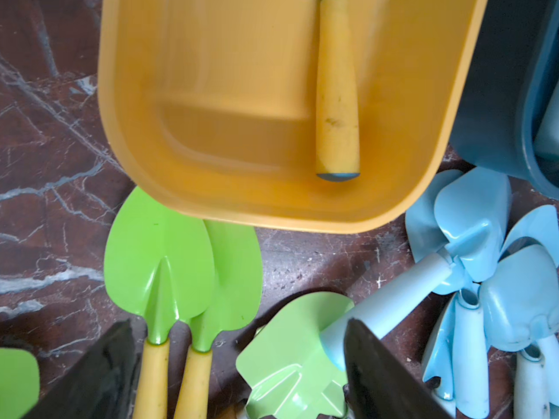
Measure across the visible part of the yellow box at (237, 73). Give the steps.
Physical span ≈ 16.7 cm
Opposite edges: (98, 73), (466, 73)
Apparent span = 466 - 98 = 368 px
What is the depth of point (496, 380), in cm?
28.6
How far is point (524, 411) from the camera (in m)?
0.271
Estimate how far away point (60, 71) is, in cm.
16.6
